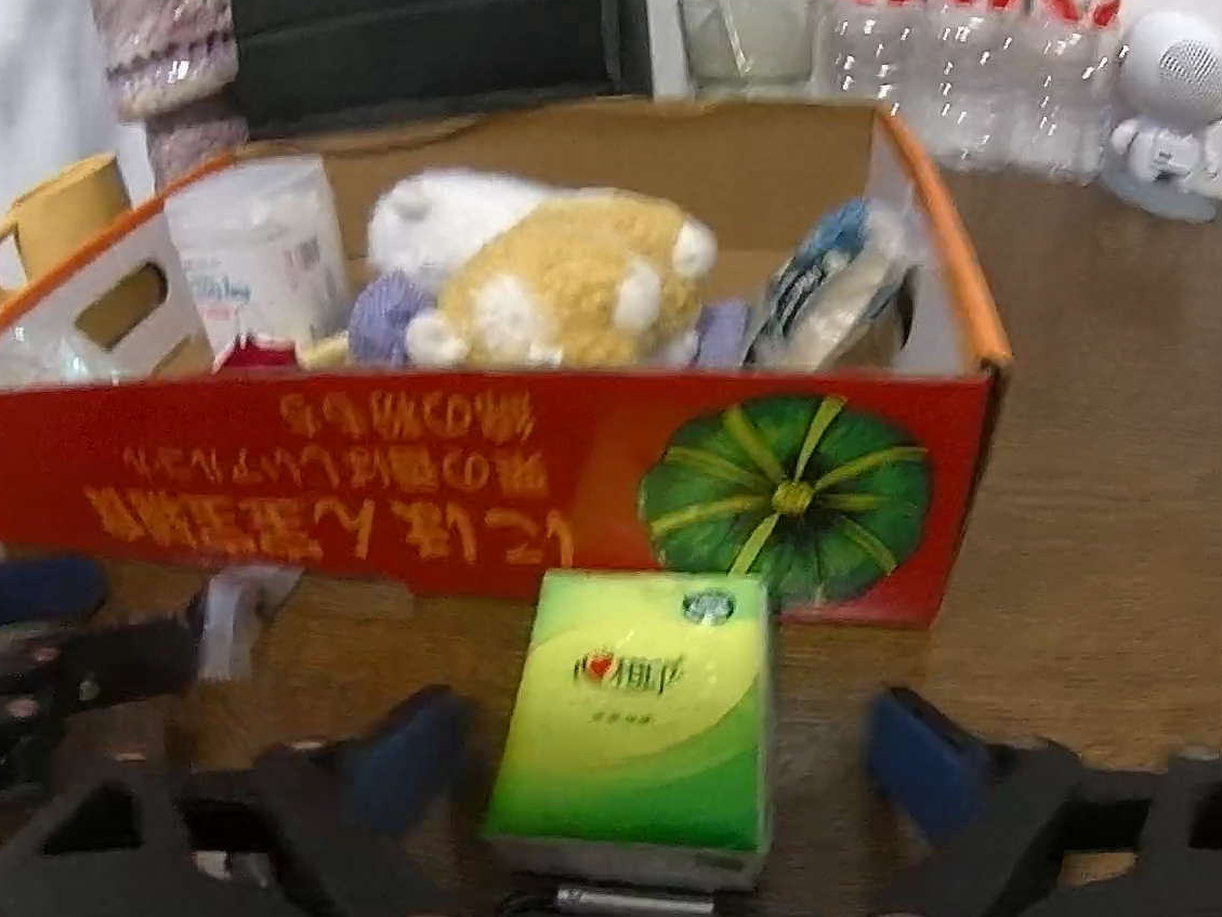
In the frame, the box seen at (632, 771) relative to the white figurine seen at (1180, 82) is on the left.
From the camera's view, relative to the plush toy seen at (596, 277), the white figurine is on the right.
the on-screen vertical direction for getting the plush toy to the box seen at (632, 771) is down
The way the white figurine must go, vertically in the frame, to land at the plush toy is down.
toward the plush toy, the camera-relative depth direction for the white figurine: closer
